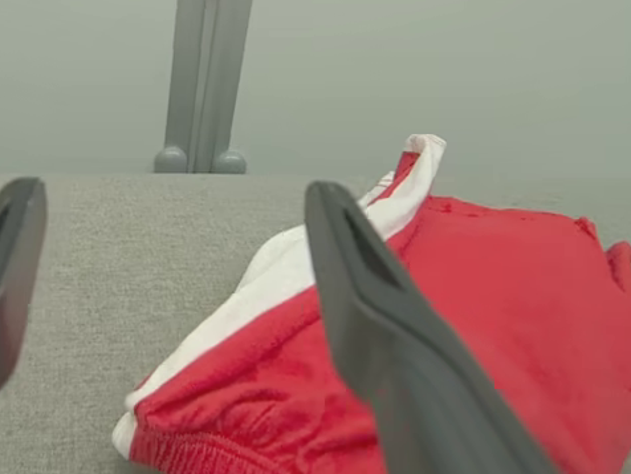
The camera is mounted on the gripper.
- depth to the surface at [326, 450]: 8.1 in
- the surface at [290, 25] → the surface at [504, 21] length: 10.2 in
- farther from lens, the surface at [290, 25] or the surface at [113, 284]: the surface at [290, 25]
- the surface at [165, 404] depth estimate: 8.0 in
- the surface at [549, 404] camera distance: 10.1 in
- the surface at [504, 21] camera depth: 31.6 in
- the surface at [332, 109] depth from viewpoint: 31.0 in
